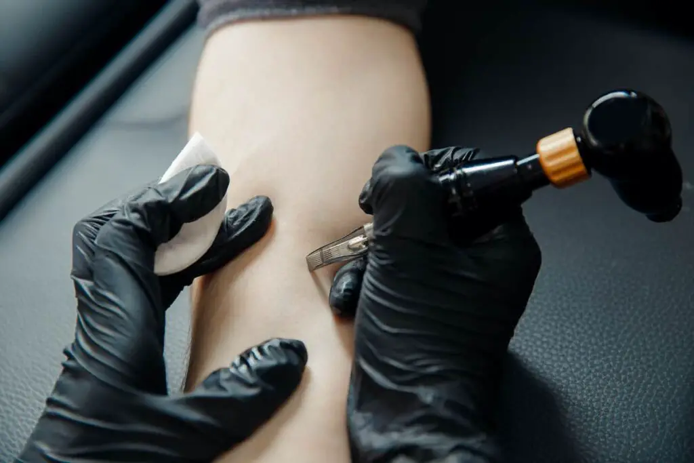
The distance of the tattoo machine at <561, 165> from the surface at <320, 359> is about one hundred sixty-five millimetres.
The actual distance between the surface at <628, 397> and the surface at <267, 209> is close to two hundred sixteen millimetres.
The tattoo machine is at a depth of three hundred ninety-seven millimetres.
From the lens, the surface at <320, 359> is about four hundred eighty-seven millimetres away.
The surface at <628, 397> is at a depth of five hundred one millimetres.
